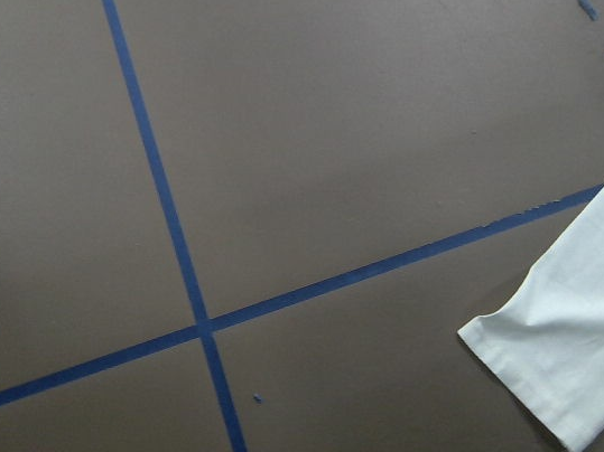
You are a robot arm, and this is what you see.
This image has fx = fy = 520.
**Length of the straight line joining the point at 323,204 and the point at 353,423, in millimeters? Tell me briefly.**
167mm or so.

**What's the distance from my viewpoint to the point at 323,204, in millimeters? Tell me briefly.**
Maybe 419mm.

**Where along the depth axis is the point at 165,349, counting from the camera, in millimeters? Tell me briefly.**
Depth: 389mm.

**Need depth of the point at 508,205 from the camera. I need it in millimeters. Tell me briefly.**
425mm from the camera.

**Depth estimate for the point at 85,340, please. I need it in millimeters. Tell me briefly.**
388mm or so.

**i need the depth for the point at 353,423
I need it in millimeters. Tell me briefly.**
Around 385mm.

